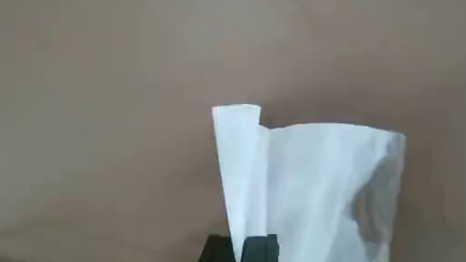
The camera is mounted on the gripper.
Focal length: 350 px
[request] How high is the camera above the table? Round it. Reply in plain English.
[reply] The camera is at 0.21m.
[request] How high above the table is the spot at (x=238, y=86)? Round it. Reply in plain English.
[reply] It's 0.00m up.
